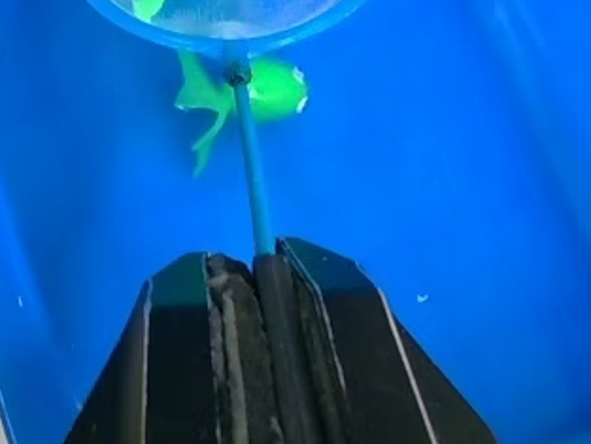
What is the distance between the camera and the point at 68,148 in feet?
0.592

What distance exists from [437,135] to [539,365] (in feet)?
0.230

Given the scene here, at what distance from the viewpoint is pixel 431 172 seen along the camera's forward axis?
0.722ft

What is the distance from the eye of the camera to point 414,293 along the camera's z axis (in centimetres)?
20.9

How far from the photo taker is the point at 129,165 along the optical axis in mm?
183

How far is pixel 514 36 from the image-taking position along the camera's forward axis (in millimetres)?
236

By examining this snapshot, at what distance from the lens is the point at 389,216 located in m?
0.211

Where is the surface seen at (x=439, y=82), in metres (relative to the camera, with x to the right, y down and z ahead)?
(0.042, -0.042, 0.229)

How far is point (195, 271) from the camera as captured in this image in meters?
0.080

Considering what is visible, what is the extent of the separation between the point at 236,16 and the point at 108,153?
0.047 meters

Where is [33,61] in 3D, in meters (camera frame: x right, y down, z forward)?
(-0.067, -0.041, 0.183)

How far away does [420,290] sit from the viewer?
210 mm

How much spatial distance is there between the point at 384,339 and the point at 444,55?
17.7 centimetres

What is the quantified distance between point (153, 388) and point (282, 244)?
0.029m

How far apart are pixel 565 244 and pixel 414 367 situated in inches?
6.90

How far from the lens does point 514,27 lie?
0.235 metres

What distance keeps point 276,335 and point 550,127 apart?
0.184 metres

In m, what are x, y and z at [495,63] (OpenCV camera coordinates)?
(0.061, -0.049, 0.238)
